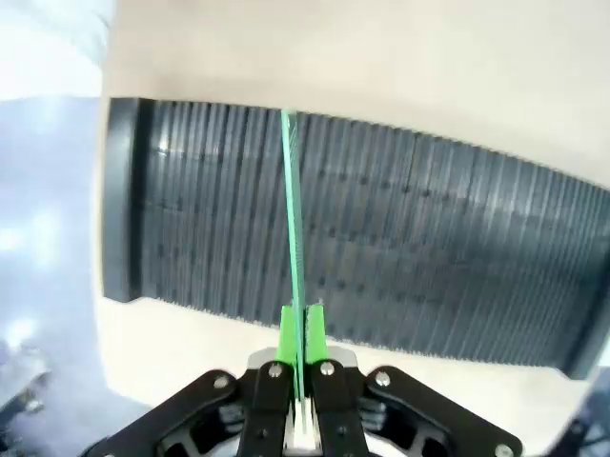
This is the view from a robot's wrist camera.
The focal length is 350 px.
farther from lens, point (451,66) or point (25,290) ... point (25,290)
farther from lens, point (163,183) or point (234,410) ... point (163,183)
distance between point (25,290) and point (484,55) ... 158.6 cm
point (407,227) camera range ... 25.4 cm
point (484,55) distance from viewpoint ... 23.0 cm
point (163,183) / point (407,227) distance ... 19.7 cm
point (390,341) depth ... 27.8 cm
